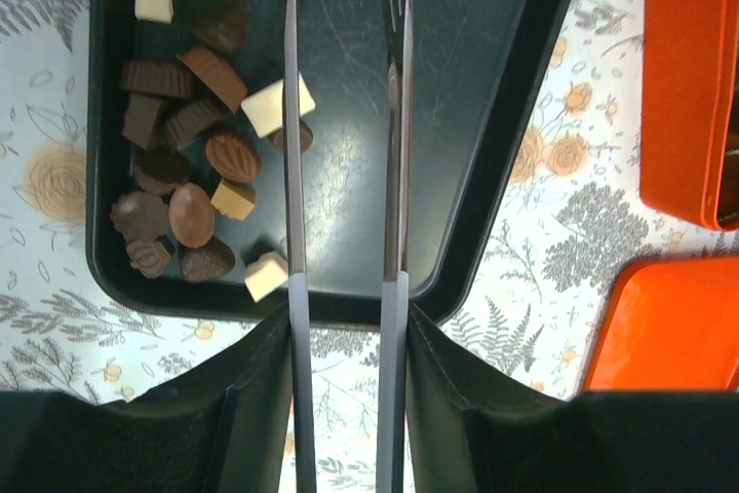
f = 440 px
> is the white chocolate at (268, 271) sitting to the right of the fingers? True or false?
False
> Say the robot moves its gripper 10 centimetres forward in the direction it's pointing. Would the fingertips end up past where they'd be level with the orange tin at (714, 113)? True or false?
False
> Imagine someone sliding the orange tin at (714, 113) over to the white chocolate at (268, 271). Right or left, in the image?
Left
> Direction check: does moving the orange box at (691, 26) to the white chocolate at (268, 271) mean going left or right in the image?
Left
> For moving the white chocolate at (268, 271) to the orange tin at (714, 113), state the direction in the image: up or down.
Up
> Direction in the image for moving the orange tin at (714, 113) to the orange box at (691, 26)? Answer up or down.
Up
